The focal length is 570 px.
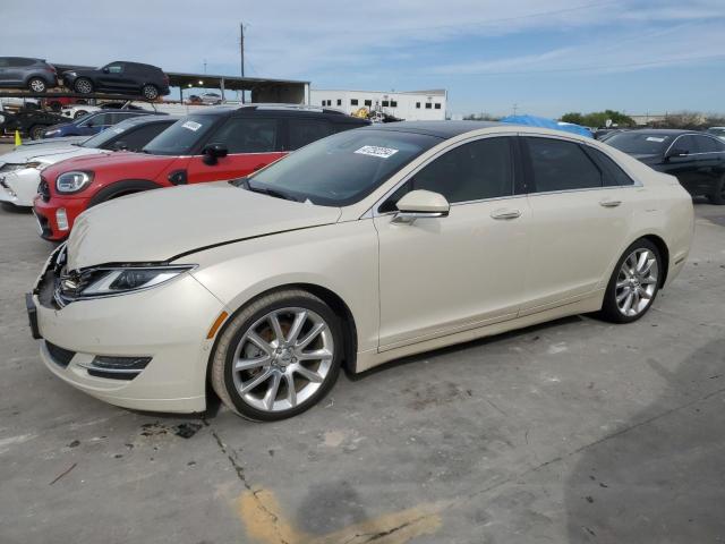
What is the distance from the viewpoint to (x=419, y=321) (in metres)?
3.30

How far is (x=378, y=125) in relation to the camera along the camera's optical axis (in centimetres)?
420

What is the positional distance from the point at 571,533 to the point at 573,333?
2334mm

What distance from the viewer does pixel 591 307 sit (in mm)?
4273

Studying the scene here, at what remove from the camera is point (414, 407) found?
3174mm

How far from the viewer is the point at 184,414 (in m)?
3.01

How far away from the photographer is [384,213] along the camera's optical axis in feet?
10.3

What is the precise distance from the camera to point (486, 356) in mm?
3877

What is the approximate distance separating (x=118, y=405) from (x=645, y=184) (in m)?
4.02

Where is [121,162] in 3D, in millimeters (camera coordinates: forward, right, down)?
(5988, -2549, -1158)

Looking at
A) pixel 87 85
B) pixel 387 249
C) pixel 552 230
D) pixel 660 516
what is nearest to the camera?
pixel 660 516

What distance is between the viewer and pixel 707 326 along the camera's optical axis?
460 cm

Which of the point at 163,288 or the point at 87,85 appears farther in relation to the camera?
the point at 87,85

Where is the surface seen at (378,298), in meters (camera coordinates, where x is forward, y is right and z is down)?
(3.10, 0.09, 0.15)

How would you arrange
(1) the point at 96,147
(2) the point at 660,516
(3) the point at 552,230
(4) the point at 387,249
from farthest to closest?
1. (1) the point at 96,147
2. (3) the point at 552,230
3. (4) the point at 387,249
4. (2) the point at 660,516

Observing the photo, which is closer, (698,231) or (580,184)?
(580,184)

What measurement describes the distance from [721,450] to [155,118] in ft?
26.8

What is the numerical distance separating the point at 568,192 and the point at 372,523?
106 inches

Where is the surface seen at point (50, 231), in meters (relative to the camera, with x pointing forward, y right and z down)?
(5.78, -3.19, -0.41)

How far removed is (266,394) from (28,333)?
2.21 meters

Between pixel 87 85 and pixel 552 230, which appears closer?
pixel 552 230

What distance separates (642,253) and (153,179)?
15.7ft

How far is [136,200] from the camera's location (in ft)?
11.7
